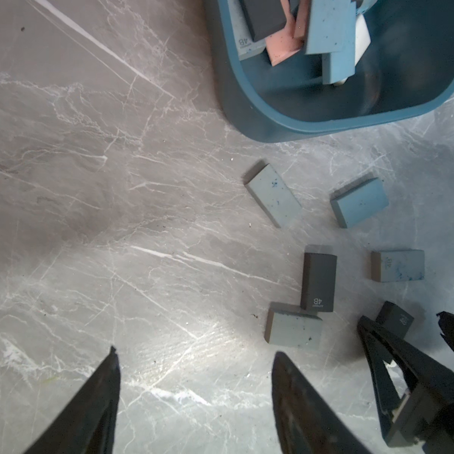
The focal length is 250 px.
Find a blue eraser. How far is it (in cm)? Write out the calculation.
Position in the image: (363, 201)
Opposite edges: (336, 216), (383, 190)
Apparent size = √((383 − 336)² + (216 − 190)²) = 54 px
Actual size ≈ 4.8 cm
Depth = focal length × actual size / apparent size = 250 × 4.8 / 54 = 22.2 cm
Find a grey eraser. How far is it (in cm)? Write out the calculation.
Position in the image: (396, 265)
Opposite edges: (371, 267), (424, 264)
Apparent size = √((424 − 371)² + (267 − 264)²) = 53 px
Actual size ≈ 4.8 cm
Depth = focal length × actual size / apparent size = 250 × 4.8 / 53 = 22.6 cm
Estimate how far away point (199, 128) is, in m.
0.204
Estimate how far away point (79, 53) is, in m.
0.190
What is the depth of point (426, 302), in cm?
23.7
